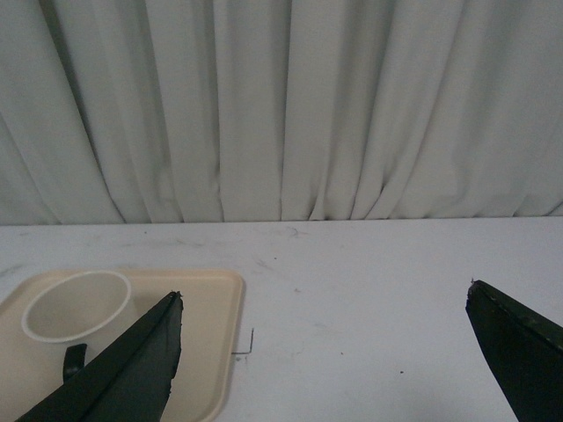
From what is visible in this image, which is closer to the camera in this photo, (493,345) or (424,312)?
(493,345)

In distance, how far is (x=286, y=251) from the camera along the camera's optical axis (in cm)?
54.4

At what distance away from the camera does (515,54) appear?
0.449 meters

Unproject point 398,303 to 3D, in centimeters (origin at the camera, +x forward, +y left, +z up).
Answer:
(45.0, -15.1, -11.4)

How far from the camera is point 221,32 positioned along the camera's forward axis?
420mm

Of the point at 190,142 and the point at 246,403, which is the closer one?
the point at 246,403

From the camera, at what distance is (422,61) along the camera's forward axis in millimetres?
440

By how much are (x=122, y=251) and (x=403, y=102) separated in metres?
0.467

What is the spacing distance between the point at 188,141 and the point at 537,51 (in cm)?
47.5

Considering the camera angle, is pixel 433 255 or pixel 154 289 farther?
pixel 433 255

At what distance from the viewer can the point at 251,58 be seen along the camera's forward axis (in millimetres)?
448

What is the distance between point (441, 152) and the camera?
20.82 inches

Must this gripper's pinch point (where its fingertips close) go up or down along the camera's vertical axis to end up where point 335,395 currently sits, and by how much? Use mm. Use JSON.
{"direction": "down", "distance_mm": 156}

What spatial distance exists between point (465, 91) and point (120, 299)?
20.00 inches

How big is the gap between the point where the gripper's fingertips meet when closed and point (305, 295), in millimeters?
372

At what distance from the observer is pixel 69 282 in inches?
13.59

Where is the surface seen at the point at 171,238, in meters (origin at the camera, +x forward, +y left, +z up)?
(0.571, 0.181, -0.038)

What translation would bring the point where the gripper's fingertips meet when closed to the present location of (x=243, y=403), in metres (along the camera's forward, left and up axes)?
(0.235, 0.045, -0.160)

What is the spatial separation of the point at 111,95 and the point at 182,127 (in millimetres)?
103

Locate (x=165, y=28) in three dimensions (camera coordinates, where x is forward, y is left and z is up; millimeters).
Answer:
(414, 138, 223)

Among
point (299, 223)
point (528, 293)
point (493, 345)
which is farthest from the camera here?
point (299, 223)

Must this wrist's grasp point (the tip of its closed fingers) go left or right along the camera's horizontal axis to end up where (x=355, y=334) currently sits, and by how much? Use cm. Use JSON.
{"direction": "right", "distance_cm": 7.9}

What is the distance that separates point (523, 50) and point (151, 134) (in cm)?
50.8

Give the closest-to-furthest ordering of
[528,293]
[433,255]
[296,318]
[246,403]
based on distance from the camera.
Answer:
[246,403] < [296,318] < [528,293] < [433,255]

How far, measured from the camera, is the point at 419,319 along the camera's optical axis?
42.7 cm

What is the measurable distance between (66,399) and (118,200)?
0.568 m

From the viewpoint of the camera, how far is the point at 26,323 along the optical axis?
0.309m
